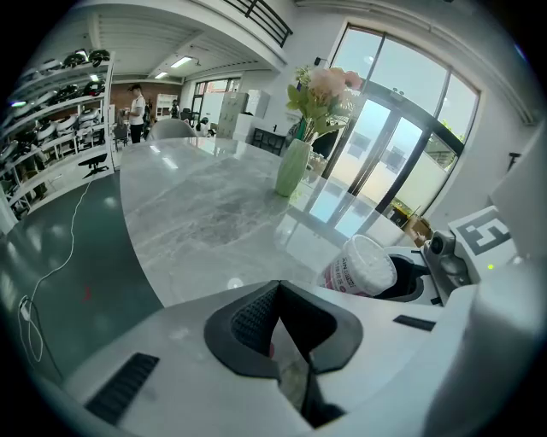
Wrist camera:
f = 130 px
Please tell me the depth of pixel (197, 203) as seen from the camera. 0.187 m
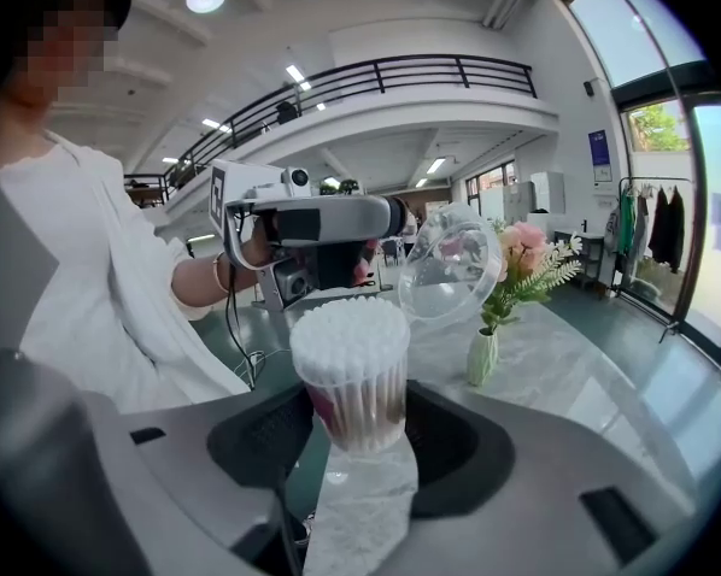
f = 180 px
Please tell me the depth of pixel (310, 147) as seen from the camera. 2.209 m
